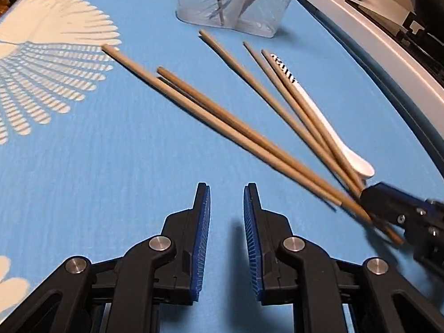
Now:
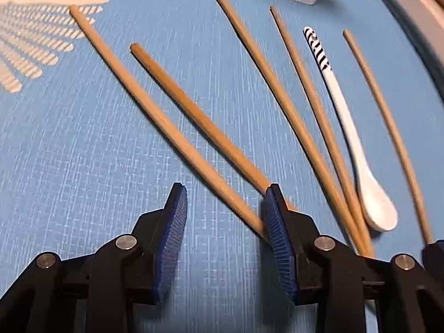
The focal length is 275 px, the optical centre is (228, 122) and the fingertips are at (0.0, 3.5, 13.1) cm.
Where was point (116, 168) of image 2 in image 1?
[167, 172]
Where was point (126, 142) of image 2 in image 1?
[175, 148]
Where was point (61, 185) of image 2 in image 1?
[123, 188]
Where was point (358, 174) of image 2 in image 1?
[340, 148]
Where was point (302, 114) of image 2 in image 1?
[292, 114]
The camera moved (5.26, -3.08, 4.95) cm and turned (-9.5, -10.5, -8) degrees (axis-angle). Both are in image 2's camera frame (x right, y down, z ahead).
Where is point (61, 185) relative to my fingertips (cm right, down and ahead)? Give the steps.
Same point in image 1: (123, 188)
Lens distortion: too large to triangulate
Depth ≈ 11.2 cm
Right of the camera ≈ -8.0 cm
Down from the camera ≈ 3.0 cm
Offset = (right, down, depth) - fingertips = (-8.0, 3.0, 11.2) - (0.0, 3.5, 13.1) = (-8.0, -0.5, -1.9) cm
Between the fingers? no
